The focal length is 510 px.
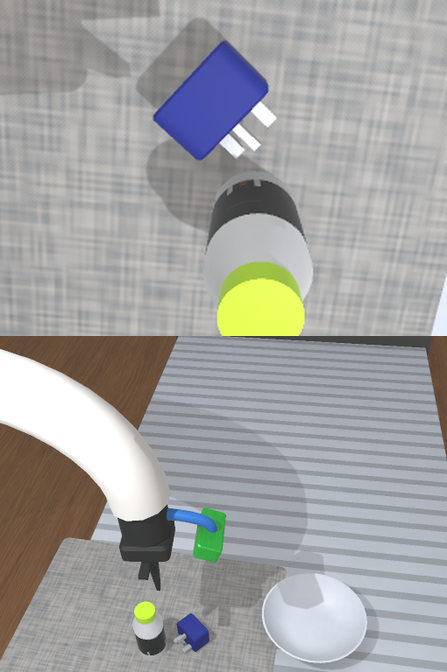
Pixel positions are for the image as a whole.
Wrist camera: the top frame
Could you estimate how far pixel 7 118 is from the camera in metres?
0.266

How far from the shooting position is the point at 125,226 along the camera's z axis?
10.98 inches

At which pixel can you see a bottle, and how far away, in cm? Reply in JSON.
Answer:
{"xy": [257, 263], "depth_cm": 18.0}

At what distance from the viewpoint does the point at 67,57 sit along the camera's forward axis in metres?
0.256

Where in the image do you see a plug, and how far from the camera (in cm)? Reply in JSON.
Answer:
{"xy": [216, 105], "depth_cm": 22.2}

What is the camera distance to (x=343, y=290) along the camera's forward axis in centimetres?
28.5
